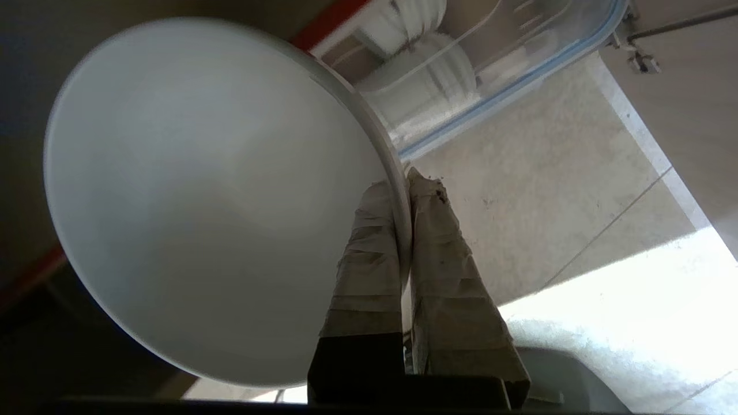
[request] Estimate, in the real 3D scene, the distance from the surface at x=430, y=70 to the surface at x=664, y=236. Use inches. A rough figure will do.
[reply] 21 in or so.
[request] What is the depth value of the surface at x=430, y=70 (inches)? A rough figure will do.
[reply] Roughly 14 in.
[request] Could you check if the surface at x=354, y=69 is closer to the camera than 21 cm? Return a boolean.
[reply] False
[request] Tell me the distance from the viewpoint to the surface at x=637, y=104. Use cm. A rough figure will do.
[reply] It's roughly 49 cm from the lens.
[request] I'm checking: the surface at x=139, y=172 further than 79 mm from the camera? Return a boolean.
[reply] True
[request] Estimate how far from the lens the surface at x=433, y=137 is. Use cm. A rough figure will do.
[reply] Somewhere near 36 cm.
